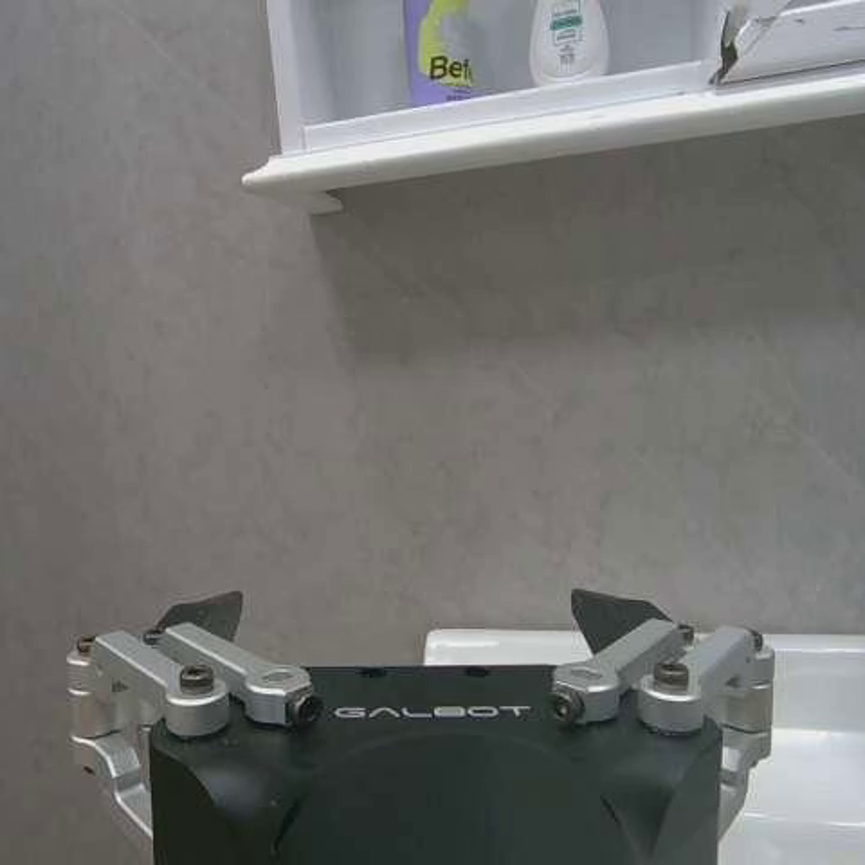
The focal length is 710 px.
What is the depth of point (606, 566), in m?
0.58
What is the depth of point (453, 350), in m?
0.58
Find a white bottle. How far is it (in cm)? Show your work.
Location: (572, 36)
Edges: (532, 43), (608, 43)
Apparent size = 608 - 532 = 76 px
Actual size ≈ 4.7 cm
Depth = focal length * actual size / apparent size = 710 * 4.7 / 76 = 43.9 cm
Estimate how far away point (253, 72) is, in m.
0.58
